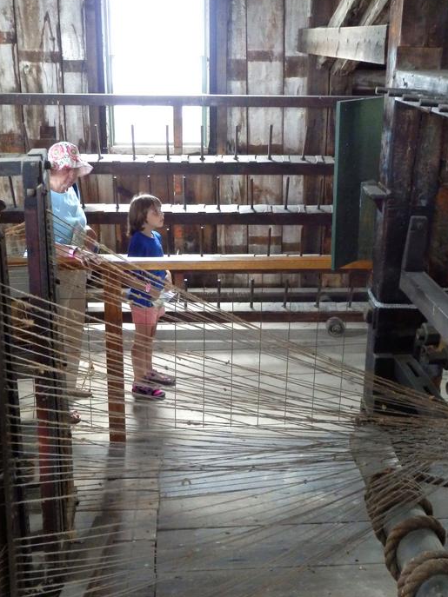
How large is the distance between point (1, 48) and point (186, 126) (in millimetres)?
1380

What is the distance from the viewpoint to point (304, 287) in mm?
5529

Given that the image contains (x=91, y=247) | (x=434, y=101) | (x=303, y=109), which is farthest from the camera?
(x=303, y=109)

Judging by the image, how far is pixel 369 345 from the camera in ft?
9.99

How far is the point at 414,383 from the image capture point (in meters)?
2.63

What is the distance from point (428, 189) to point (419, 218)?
0.12 metres

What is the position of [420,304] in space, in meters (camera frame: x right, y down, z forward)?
(0.67, 0.02, 2.46)

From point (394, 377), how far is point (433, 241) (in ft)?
1.90

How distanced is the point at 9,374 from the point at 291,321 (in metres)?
2.42

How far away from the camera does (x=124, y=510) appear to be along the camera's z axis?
8.88 feet

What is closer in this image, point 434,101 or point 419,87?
point 434,101

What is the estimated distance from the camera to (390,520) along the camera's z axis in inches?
79.4

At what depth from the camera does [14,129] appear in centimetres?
512

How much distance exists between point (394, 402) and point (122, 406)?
1.23 m

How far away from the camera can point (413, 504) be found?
1.97m

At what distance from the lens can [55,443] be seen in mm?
2138

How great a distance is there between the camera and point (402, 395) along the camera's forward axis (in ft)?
7.02

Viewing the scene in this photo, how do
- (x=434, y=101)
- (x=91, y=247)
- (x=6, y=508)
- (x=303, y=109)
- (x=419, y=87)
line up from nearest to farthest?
(x=6, y=508)
(x=434, y=101)
(x=419, y=87)
(x=91, y=247)
(x=303, y=109)

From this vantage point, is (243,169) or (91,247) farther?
(243,169)

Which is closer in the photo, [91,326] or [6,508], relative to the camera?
[6,508]

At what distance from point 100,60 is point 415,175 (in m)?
2.99

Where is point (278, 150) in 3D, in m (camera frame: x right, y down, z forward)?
(0.40, -1.08, 5.25)

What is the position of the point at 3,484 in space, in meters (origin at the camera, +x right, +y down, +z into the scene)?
(-0.47, 0.39, 1.55)
